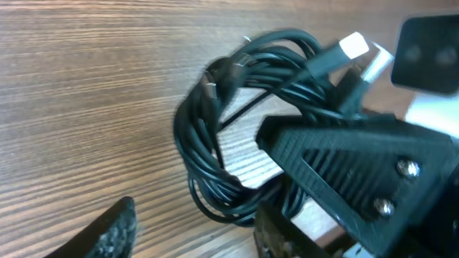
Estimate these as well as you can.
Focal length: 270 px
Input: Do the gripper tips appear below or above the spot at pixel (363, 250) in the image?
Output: above
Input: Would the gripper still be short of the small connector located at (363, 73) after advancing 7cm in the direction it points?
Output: no
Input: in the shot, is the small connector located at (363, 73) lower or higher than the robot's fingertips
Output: higher
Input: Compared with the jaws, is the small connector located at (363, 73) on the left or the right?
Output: right
